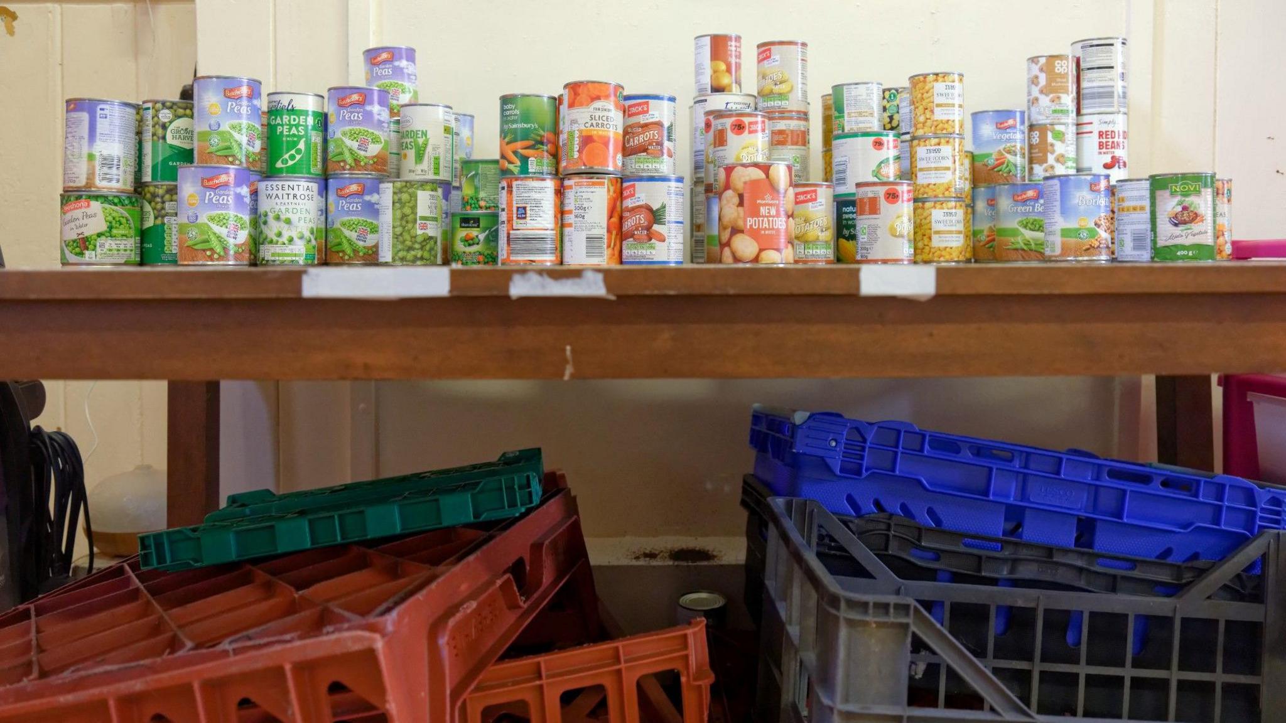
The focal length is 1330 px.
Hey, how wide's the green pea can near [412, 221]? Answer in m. 0.083 metres.
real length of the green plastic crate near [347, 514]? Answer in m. 0.479 metres.
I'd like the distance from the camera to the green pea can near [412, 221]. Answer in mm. 1633 millimetres.
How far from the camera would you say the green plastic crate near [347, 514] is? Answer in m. 1.550 metres.
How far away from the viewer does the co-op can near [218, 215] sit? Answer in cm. 155.9 centimetres.
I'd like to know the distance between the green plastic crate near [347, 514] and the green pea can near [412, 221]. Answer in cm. 36.5 centimetres.
